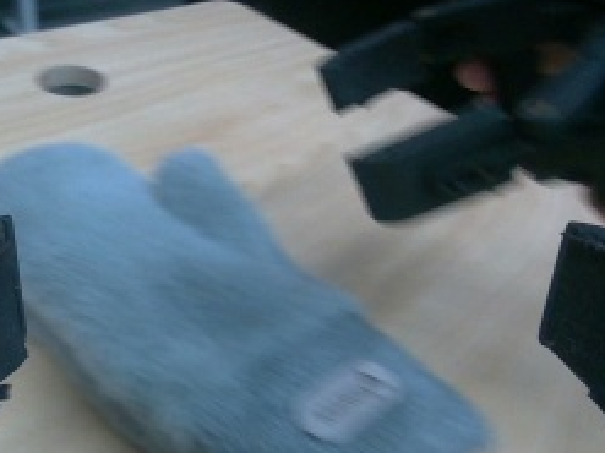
[request] Can you tell how far pixel (255, 393) is from the camera? Tell me briefly.
[reply] Around 16.4 cm.
[request] Work out which of pixel (79, 55) and pixel (544, 116) is closer to the camera. Tell me briefly.
[reply] pixel (544, 116)
[request] camera to pixel (260, 150) distance pls
Tell me briefly.
[reply] Around 37.2 cm.
[request] From this vantage point, how far off is pixel (584, 356)? Tell me briefly.
[reply] Somewhere near 9.0 cm.
[request] Where along the depth axis is pixel (353, 96), counting from the camera? Tell me briefly.
[reply] Estimated at 22.9 cm.
[request] please estimate depth for pixel (459, 18)
Tell me briefly.
[reply] Around 20.0 cm.
